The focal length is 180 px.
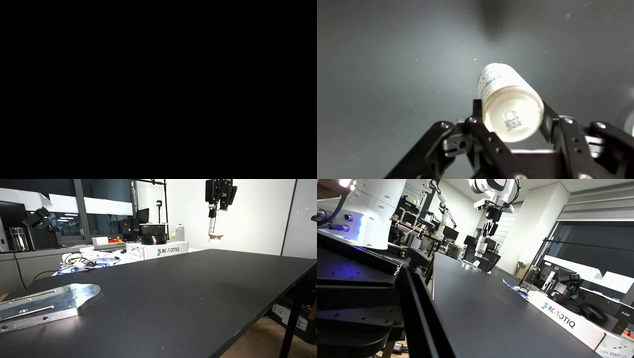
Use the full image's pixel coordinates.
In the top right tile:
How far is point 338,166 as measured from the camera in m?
0.503

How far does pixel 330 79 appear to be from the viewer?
38.9 cm

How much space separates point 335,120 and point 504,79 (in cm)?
46.0

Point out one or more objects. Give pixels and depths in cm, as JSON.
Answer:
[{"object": "bottle", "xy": [512, 114], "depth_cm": 14.7}]

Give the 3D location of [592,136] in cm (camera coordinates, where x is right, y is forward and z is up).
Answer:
(7.4, 11.5, -2.9)

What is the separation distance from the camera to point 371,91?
40.4 cm

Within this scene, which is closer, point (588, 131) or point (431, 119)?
point (588, 131)

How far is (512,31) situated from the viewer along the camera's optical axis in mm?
355

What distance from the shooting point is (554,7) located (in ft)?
1.111

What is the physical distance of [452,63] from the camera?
380 mm

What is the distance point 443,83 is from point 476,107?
0.264 metres

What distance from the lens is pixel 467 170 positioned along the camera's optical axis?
1.724 feet

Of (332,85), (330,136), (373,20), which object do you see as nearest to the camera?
(373,20)

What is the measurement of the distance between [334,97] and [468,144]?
425mm

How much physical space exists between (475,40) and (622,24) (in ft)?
0.941

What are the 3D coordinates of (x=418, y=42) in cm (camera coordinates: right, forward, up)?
(-11.1, 35.9, 9.3)

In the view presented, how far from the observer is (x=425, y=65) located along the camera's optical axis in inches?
14.99

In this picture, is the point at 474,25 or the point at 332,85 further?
the point at 332,85
